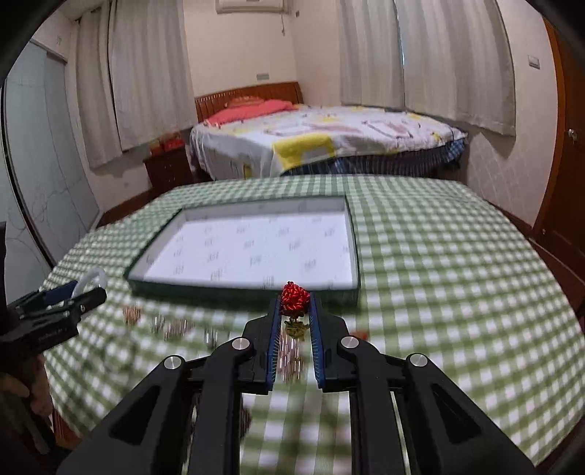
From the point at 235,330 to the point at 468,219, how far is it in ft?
1.42

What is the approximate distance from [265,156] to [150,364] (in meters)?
0.62

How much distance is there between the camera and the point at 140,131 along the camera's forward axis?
5.667 feet

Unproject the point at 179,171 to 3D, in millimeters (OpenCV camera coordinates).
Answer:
(-1182, -752, 1986)

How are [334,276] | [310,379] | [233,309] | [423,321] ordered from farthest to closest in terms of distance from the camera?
[334,276] > [233,309] > [423,321] > [310,379]

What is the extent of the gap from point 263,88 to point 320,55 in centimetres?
82.0

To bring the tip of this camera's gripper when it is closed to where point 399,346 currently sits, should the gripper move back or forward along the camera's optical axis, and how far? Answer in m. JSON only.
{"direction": "forward", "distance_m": 0.055}

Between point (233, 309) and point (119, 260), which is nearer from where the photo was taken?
point (233, 309)

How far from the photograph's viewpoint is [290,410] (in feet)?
0.49

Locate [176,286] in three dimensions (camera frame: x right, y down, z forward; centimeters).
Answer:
(-14.5, 5.1, 24.4)

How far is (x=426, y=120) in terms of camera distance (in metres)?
1.16

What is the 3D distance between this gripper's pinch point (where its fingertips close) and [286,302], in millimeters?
20

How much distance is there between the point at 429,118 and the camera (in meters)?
1.22

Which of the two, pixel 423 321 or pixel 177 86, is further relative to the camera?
pixel 177 86

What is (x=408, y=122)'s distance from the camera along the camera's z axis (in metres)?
1.08

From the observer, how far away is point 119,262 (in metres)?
0.35

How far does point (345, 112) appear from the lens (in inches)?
56.92

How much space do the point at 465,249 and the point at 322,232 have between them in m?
0.23

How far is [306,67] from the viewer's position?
2174mm

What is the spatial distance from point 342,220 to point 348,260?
0.329 ft

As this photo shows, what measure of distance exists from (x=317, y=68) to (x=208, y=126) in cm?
147.1

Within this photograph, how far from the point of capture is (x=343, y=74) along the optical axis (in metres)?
1.71

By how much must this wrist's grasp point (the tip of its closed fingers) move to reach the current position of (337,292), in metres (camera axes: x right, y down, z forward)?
(0.040, 0.010, 0.086)

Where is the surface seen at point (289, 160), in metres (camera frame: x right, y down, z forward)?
(-0.018, -0.253, 0.644)

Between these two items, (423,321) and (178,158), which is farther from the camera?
(178,158)

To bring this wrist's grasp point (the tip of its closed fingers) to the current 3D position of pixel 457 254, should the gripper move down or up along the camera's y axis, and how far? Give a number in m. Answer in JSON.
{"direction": "up", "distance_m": 0.022}

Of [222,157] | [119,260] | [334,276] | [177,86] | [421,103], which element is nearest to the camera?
[334,276]
